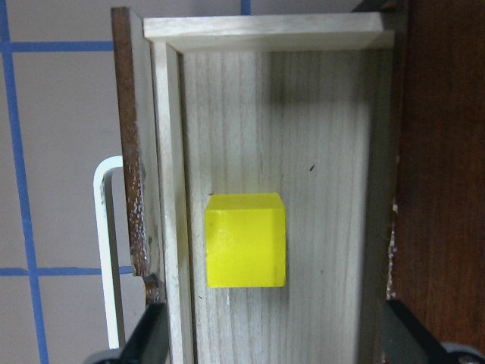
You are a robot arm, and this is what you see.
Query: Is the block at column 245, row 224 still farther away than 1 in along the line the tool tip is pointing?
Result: Yes
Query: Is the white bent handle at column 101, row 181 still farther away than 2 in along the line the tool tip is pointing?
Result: Yes
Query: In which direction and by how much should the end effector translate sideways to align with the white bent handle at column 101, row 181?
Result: About 10 cm left.
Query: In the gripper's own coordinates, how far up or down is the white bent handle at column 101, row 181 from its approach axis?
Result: It's 5 cm up in the gripper's frame.
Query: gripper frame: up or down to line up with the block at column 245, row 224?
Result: Move the gripper up.
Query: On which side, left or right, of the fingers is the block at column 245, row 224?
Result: Left.
